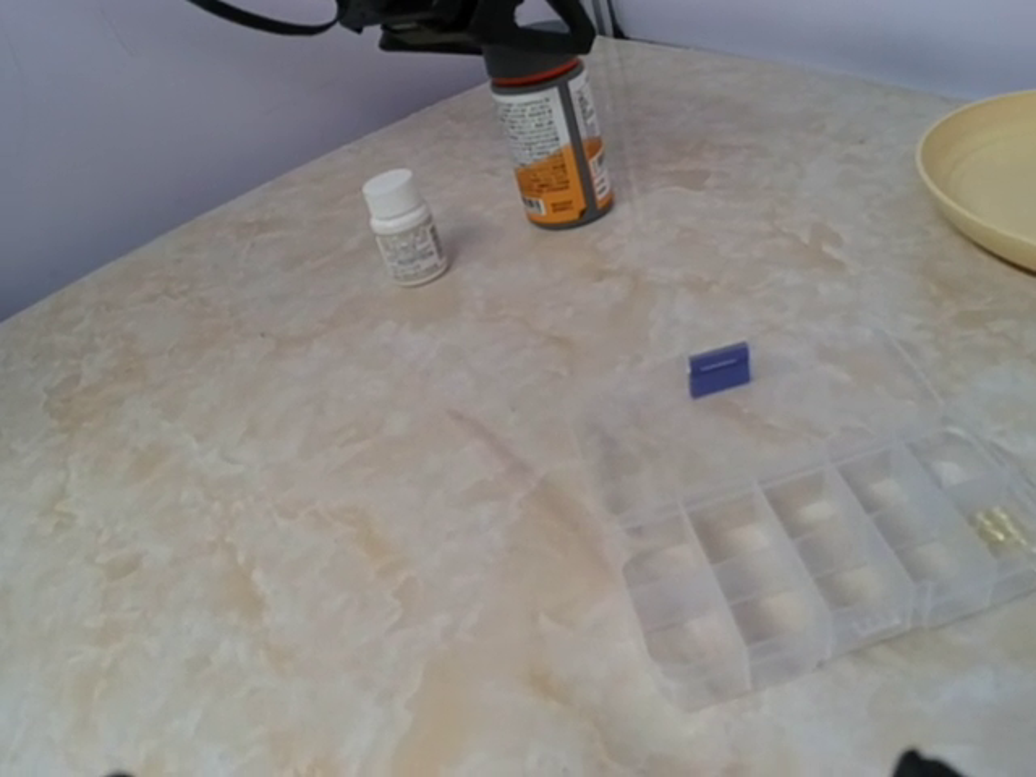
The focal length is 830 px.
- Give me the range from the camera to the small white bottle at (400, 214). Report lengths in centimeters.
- 43 cm
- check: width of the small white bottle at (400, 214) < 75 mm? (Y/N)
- Y
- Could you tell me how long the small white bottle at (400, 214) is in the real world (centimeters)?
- 6 cm
